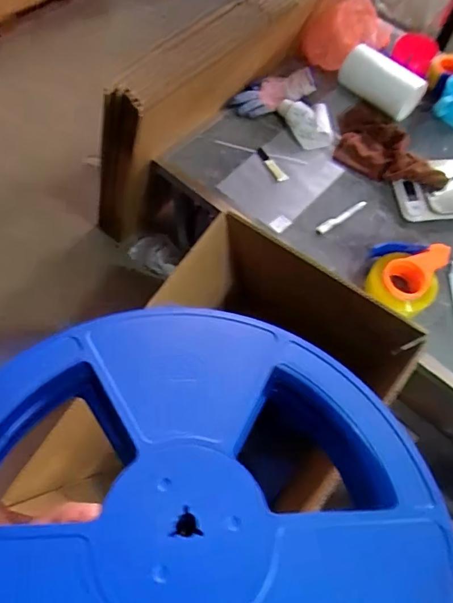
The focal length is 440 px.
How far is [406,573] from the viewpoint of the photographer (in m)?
0.25

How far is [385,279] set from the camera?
820 mm

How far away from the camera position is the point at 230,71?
0.85 meters

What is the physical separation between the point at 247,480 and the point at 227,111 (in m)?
0.95

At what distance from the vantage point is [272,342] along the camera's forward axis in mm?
356

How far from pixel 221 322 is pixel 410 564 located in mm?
204

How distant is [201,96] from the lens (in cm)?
85.3

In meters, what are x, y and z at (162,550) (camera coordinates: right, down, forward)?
(-0.037, 0.142, 0.250)

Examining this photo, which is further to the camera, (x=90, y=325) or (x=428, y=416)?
(x=428, y=416)

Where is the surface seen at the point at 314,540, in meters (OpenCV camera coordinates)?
(0.052, 0.141, 0.258)

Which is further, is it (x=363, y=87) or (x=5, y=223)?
(x=5, y=223)

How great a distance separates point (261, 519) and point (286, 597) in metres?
0.04

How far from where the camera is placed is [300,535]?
0.26 meters

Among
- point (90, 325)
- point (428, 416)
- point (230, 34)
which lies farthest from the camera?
point (428, 416)

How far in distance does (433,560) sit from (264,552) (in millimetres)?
98

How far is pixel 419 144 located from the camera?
108.7cm

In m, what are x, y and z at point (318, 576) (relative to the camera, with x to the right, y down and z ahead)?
(0.052, 0.155, 0.248)

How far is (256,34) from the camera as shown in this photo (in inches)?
31.41

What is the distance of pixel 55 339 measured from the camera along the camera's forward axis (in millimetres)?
329

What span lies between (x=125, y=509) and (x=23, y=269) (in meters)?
1.55

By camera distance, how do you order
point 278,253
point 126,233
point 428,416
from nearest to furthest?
point 278,253 → point 428,416 → point 126,233

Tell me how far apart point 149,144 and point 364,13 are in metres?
0.61

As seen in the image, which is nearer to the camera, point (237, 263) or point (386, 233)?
point (237, 263)
